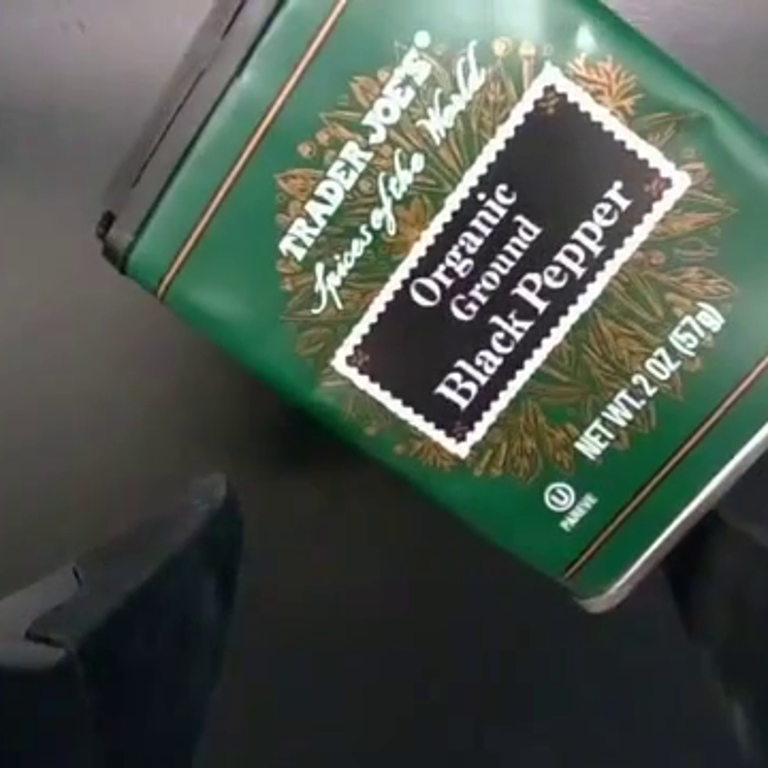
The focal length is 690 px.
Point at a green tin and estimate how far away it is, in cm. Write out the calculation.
Pixel: (449, 203)
Endpoints: (352, 440), (645, 41)
Size in pixels = √((645 - 352)² + (440 - 41)²) = 495 px
Physical size ≈ 5.4 cm
Depth = focal length × physical size / size in pixels = 690 × 5.4 / 495 = 7.5 cm
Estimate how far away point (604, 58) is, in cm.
7.1
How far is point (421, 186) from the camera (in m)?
0.07
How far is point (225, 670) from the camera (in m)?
0.15
